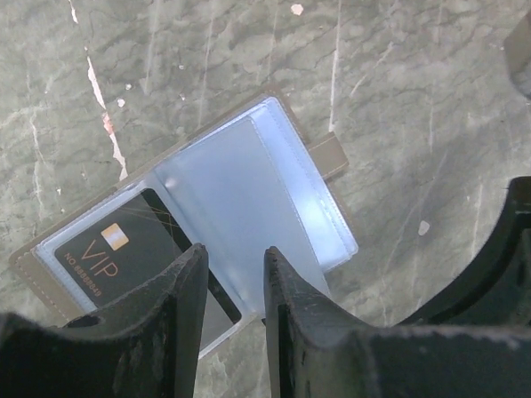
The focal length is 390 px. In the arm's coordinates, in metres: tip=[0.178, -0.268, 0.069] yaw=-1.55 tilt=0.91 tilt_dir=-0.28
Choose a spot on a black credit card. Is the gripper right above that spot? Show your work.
Black credit card: at (130, 245)
Going straight down, the gripper lands at: (200, 237)
Gap right in the picture ≈ -0.035 m
Gap up in the picture ≈ -0.004 m
Picture right, in the arm's axes = (cos(yaw), sin(yaw)) = (cos(-1.55), sin(-1.55)) = (0.021, -1.000)
Picture up, in the arm's axes = (-sin(yaw), cos(yaw)) = (1.000, 0.021)
Move = gap right × picture right + gap up × picture up = -0.035 × (0.021, -1.000) + (-0.004) × (1.000, 0.021) = (-0.005, 0.035) m
Target = tip + move = (0.178, -0.268) + (-0.005, 0.035) = (0.173, -0.233) m
Length of the move = √((-0.005)² + 0.035²) = 0.035 m
Lined up (within 0.02 m)? 0.035 ≥ 0.02, so no
